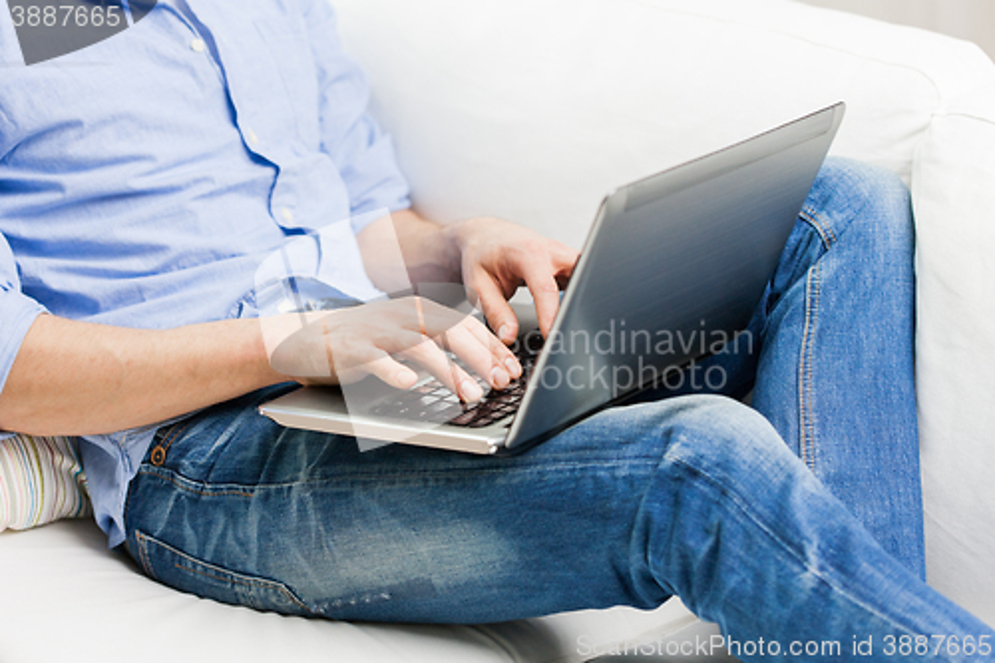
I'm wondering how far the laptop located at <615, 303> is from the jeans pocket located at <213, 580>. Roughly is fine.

Around 41 cm.

